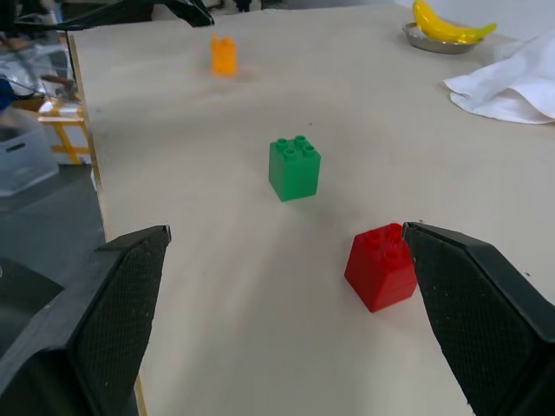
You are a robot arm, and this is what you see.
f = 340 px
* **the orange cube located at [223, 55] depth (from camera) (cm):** 46
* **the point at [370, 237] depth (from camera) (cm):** 19
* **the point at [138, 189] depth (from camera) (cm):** 28
